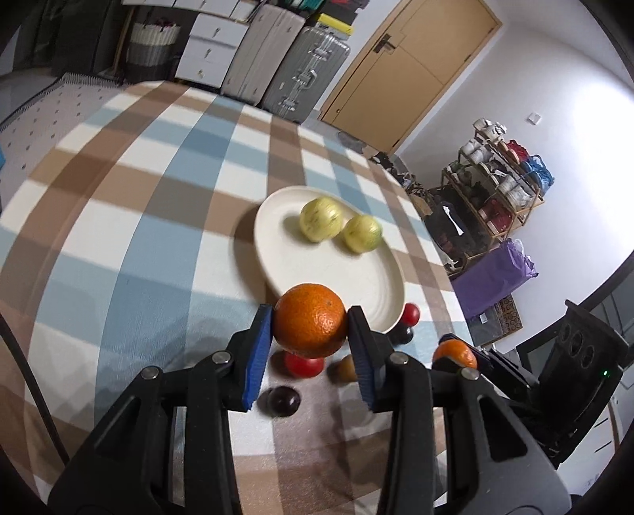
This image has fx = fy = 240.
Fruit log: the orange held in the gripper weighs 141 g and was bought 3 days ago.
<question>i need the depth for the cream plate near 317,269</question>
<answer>0.264 meters.</answer>
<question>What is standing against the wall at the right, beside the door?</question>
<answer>A shoe rack full of shoes</answer>
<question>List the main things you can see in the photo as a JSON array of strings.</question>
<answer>["table", "checked tablecloth", "plate", "fruit", "robot gripper", "suitcases", "white drawers", "door", "shoe rack", "shoes", "purple bag"]</answer>
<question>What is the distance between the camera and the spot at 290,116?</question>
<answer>1.537 meters.</answer>
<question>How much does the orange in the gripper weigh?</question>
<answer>The orange in the gripper weighs 141 g.</answer>
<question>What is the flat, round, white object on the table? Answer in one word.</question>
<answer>Plate</answer>
